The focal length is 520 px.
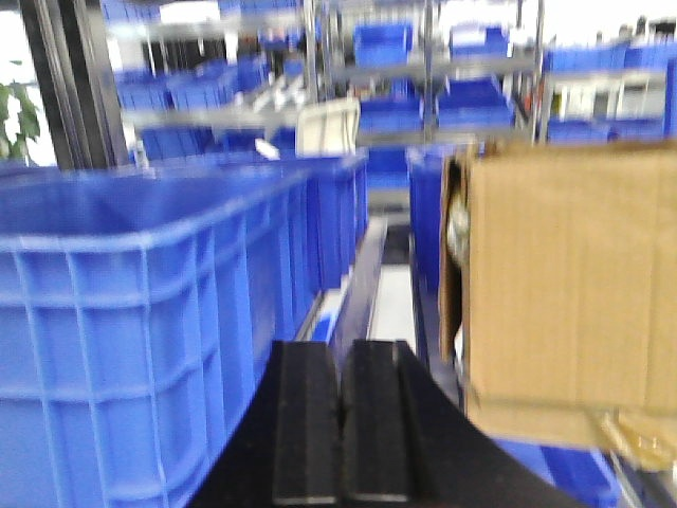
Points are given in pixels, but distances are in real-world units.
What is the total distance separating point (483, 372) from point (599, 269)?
9.7 centimetres

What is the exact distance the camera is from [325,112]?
2.091 metres

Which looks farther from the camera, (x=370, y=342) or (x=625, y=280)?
(x=625, y=280)

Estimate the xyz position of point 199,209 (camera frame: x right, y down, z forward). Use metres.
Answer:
(-0.169, -0.035, 0.640)

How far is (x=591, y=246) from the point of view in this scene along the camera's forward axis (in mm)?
320

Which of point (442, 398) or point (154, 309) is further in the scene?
point (154, 309)

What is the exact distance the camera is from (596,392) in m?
0.335

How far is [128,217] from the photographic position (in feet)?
2.156

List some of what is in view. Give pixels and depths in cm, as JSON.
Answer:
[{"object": "cardboard box", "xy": [562, 287], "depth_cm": 32.8}, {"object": "blue crate", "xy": [148, 318], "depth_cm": 25.6}]

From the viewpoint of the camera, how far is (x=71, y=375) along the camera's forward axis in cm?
26.1

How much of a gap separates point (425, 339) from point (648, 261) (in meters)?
0.278

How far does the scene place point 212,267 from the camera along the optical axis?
0.315 m

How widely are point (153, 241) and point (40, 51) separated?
2.572 feet

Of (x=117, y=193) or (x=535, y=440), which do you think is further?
(x=117, y=193)

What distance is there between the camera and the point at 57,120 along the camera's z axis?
887 mm

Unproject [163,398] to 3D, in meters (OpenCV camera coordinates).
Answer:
(-0.092, 0.085, 0.278)

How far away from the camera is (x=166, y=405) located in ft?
0.922

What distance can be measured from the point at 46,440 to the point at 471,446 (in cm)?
26.7
